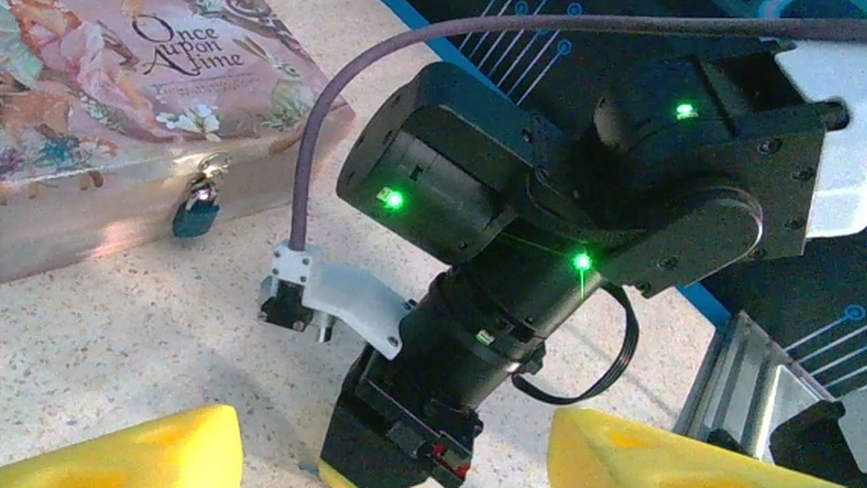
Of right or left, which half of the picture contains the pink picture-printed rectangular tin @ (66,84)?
left

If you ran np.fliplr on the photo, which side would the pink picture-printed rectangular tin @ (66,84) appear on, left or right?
right

